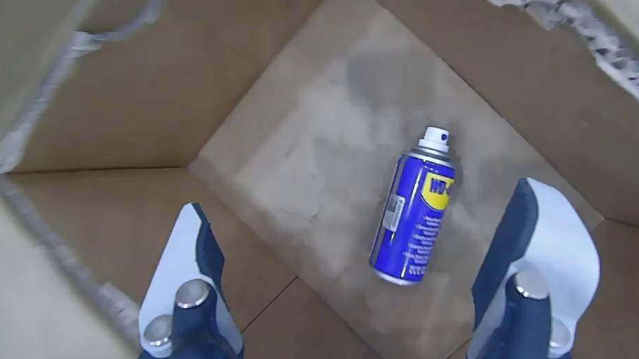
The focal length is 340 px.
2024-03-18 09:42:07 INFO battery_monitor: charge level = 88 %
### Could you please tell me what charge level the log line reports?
88 %

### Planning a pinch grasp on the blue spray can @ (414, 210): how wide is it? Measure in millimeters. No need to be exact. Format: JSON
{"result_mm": 43}

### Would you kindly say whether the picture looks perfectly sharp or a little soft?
The picture looks a little soft and slightly blurry.

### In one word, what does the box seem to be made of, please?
Cardboard

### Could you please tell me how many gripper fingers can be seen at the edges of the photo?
Two gripper fingers can be seen.

